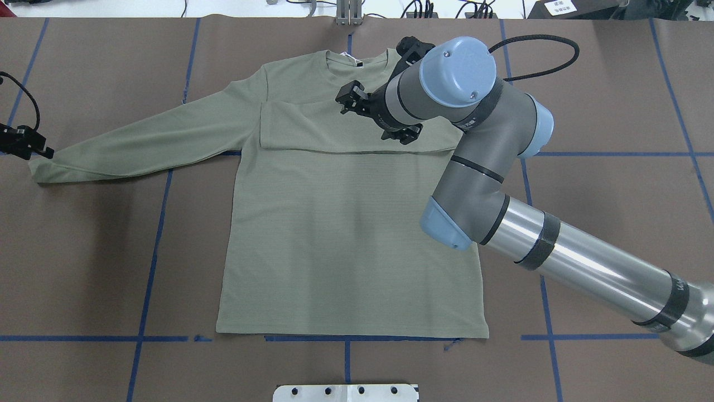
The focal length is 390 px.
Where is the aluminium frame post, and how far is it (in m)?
(348, 12), 0.991 m
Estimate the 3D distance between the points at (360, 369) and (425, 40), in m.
0.811
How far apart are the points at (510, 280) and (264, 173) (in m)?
0.572
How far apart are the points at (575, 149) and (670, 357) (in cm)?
45.8
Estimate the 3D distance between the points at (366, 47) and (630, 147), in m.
0.677
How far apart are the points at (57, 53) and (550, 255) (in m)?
1.204
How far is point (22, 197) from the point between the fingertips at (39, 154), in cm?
10.4
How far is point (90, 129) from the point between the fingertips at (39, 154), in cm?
11.7
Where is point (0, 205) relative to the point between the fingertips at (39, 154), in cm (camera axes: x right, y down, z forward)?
-8.4, 10.9, -0.2
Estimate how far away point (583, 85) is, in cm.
97.6
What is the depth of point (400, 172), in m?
0.870
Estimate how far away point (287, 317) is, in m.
0.765
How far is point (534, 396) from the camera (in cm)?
72.6
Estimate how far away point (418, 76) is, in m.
0.469
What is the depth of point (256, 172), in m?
0.879
